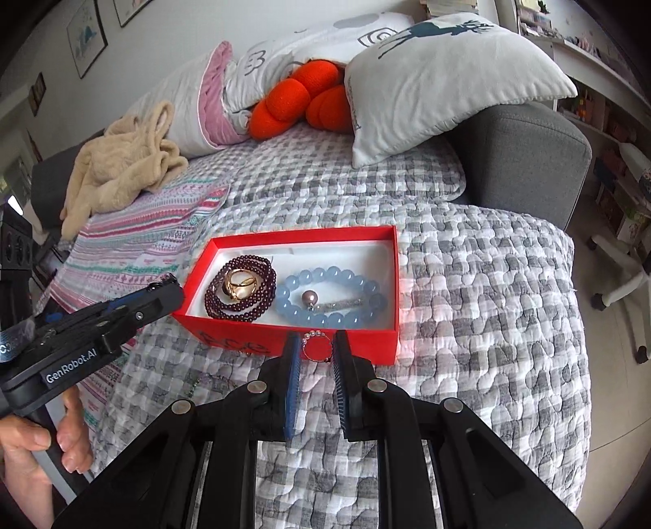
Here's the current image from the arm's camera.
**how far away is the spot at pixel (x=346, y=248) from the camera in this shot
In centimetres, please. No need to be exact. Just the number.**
21

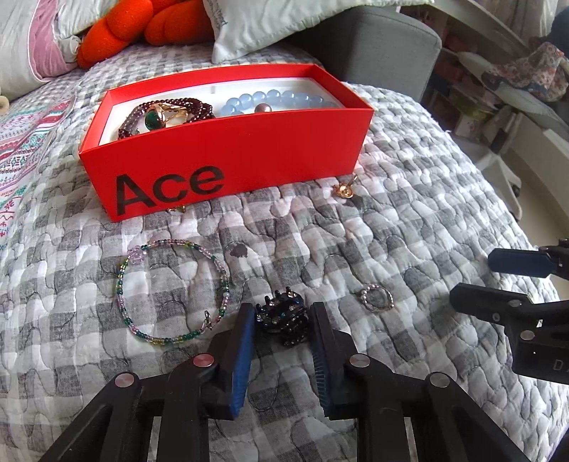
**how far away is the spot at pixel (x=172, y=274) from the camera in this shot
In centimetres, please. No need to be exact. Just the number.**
13

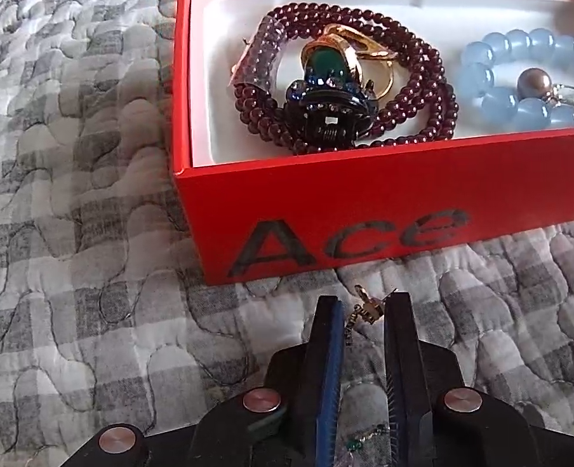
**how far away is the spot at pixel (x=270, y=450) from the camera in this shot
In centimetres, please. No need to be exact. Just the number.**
7

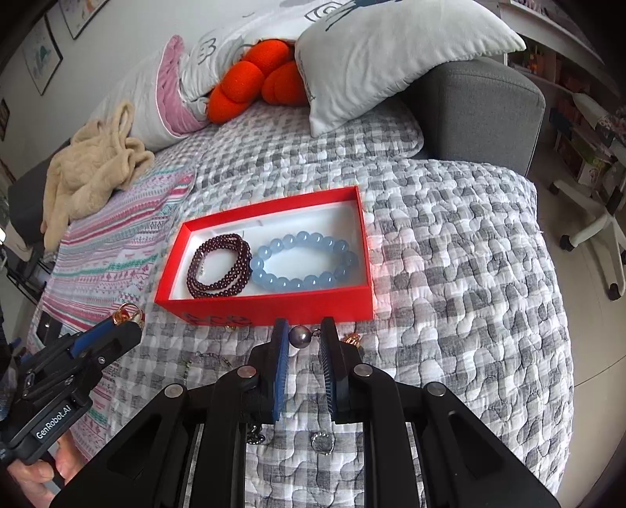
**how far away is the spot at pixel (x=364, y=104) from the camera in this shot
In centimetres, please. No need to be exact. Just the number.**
31

